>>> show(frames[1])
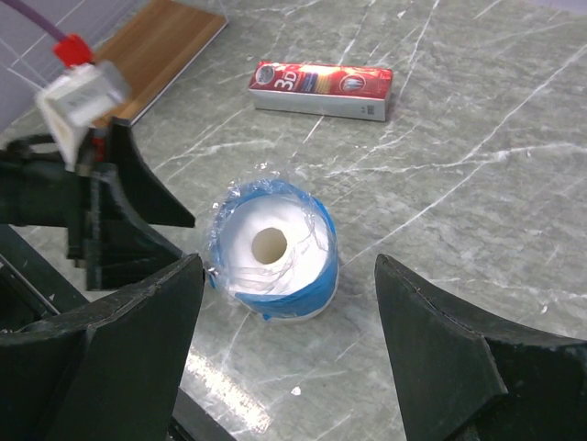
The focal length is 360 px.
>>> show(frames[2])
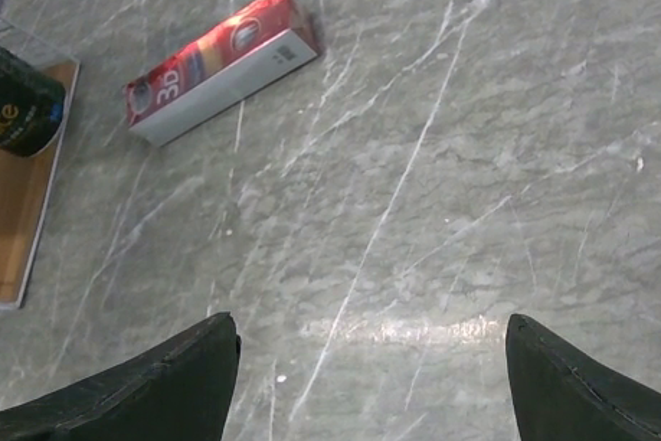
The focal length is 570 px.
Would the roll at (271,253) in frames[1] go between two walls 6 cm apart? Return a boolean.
False

